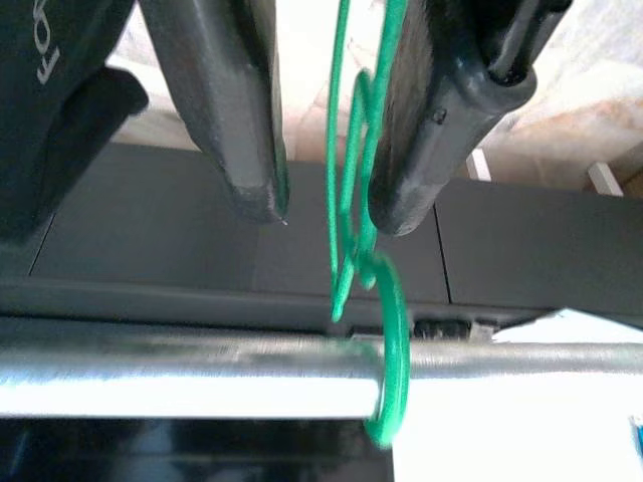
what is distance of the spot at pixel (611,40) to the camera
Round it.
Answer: 36 inches.
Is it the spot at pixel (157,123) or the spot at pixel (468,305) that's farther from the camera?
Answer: The spot at pixel (157,123).
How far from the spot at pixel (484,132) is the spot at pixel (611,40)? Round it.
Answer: 45 inches.
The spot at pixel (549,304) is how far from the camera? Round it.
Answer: 34 inches.
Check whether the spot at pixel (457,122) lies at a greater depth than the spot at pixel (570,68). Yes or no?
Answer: No.
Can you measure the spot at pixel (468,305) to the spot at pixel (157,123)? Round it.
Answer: 36 inches.
